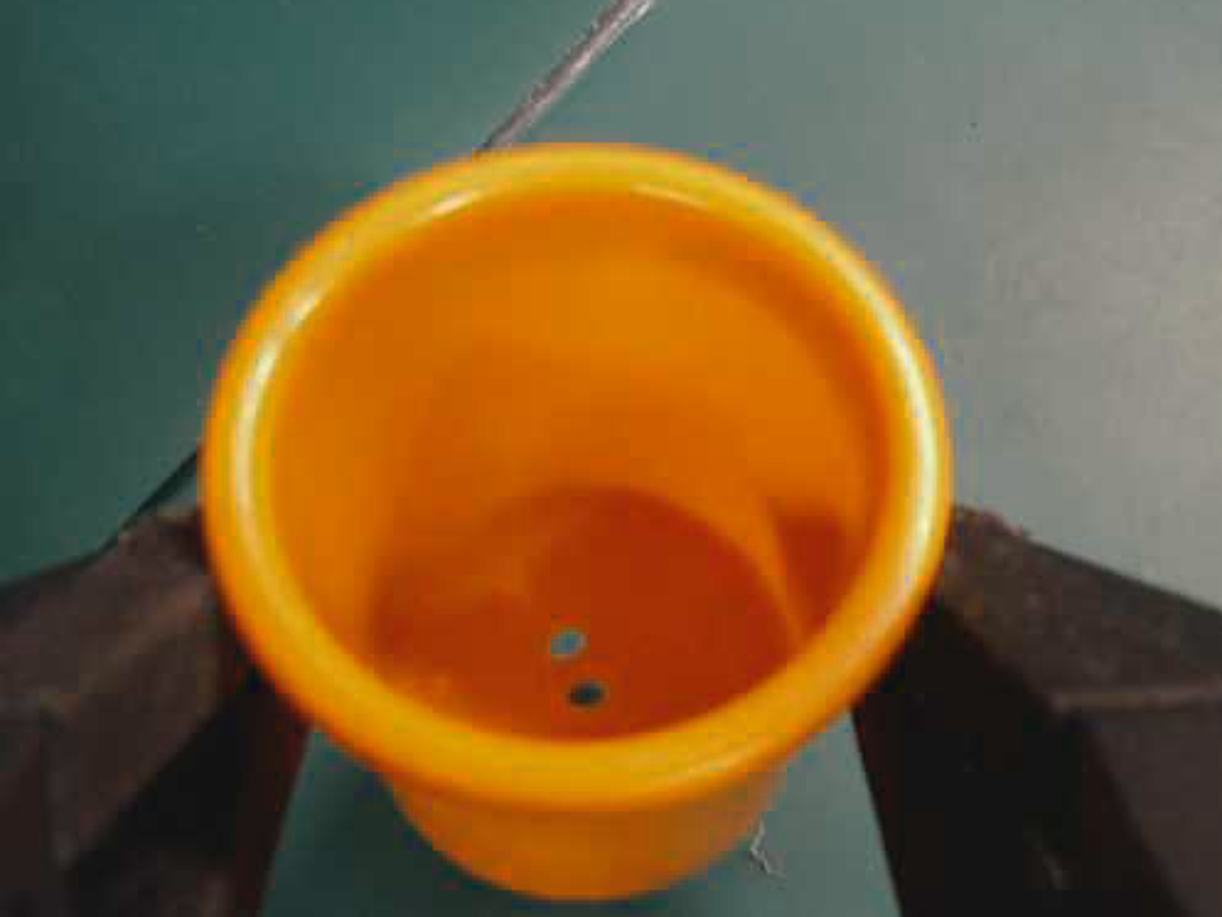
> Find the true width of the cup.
Approx. 5.4 cm
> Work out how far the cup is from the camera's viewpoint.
Approx. 15.6 cm
